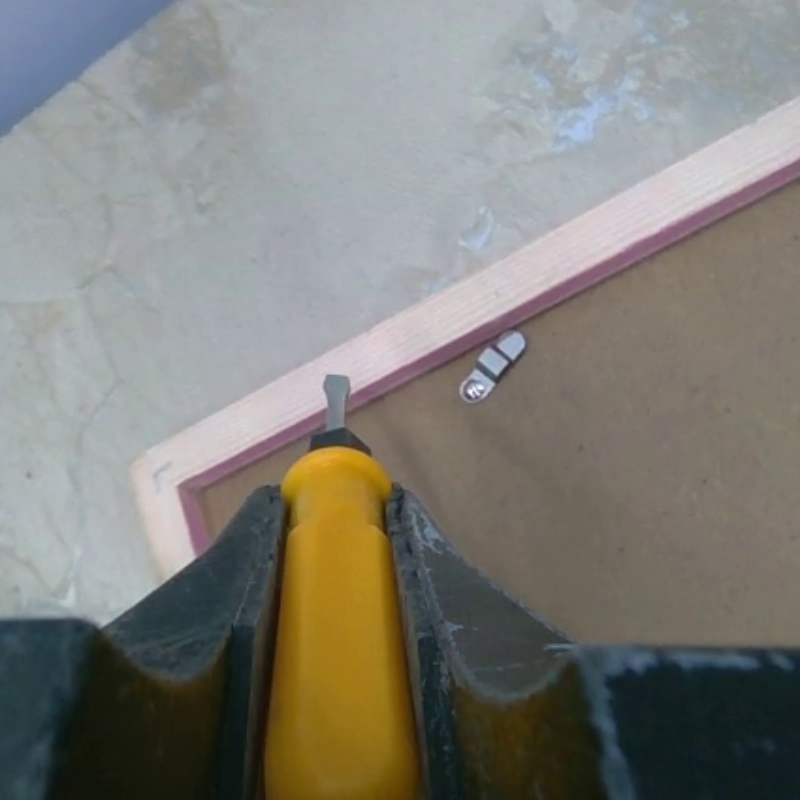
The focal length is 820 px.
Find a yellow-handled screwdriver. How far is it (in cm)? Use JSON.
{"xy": [343, 750], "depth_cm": 8.3}
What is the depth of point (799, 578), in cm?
18.4
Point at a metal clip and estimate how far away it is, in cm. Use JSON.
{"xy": [503, 351], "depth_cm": 22.4}
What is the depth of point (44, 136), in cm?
33.9
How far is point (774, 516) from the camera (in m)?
0.19
